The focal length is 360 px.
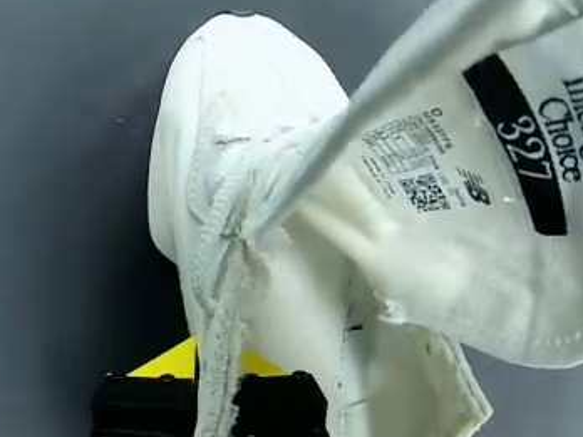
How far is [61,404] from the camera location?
12.8cm

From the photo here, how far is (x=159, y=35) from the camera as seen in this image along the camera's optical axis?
7.52 inches

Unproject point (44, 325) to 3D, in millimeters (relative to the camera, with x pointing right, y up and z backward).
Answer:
(-116, -54, -135)

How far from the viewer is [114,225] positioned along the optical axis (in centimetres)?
15.8

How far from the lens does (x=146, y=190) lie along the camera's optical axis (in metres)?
0.167

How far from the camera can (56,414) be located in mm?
125

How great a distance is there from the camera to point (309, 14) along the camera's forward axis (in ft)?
0.764

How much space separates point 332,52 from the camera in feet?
0.748

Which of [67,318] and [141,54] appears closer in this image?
[67,318]

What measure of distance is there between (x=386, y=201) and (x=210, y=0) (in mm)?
210

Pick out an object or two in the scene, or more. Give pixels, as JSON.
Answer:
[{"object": "tongue", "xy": [500, 164]}]

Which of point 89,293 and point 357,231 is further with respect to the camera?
point 89,293

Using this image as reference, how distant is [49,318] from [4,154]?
0.313 ft

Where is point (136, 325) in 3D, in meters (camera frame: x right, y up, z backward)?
(-0.071, -0.052, -0.151)

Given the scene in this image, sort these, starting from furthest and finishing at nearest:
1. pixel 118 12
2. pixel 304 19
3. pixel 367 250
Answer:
pixel 304 19
pixel 118 12
pixel 367 250

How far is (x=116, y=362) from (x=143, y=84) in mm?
153

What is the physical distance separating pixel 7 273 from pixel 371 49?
0.278 metres

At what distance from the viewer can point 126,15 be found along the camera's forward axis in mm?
188
